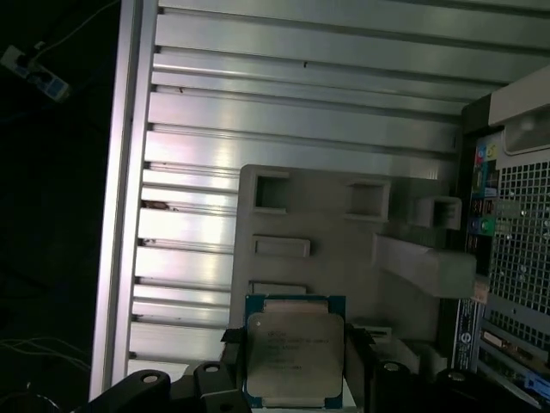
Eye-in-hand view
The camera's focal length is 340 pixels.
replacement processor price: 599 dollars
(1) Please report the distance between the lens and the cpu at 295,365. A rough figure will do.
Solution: 143 millimetres
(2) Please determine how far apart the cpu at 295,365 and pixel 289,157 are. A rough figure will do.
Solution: 240 millimetres
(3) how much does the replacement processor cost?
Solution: the replacement processor costs 599 dollars.
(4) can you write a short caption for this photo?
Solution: a robot gripper holds a computer chip above a grey holder on a ridged metal surface.
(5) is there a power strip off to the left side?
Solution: yes, there's a white power strip in the dark area at the upper left.
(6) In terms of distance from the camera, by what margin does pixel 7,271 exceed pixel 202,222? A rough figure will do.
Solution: 803 millimetres
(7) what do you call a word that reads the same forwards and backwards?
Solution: a word that reads the same both ways is called a palindrome.
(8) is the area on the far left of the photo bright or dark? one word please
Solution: dark
